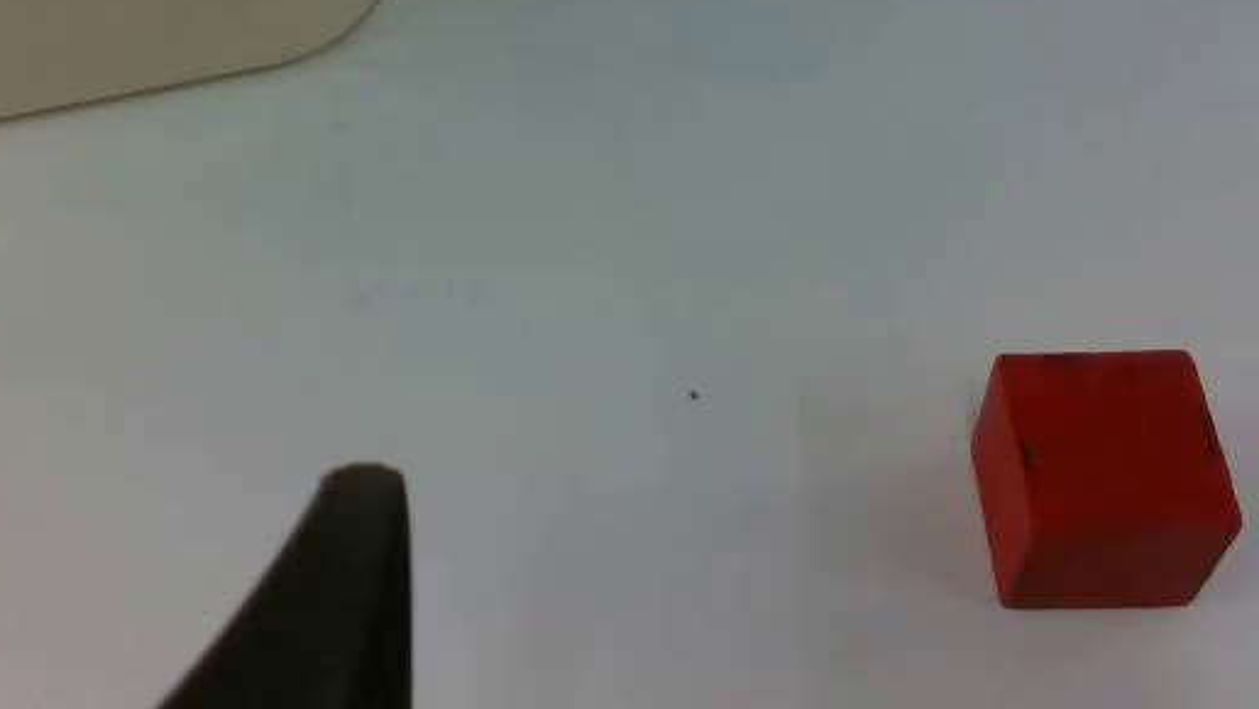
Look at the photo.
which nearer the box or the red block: The red block.
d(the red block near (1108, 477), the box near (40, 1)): 14 in.
